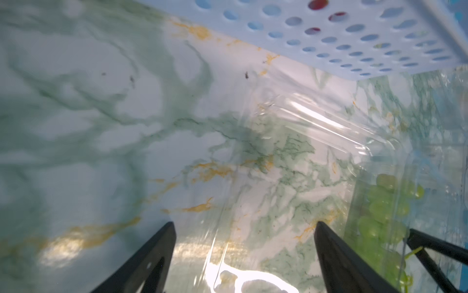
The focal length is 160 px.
### From the wrist camera, does the pale blue perforated basket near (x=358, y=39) show up left or right of the gripper?
right

### Tell me the along-axis distance from the gripper's tips to the pale blue perforated basket.
roughly 50mm

### To aim straight at the pale blue perforated basket, how far up or down in the gripper frame should the gripper travel?
93mm up

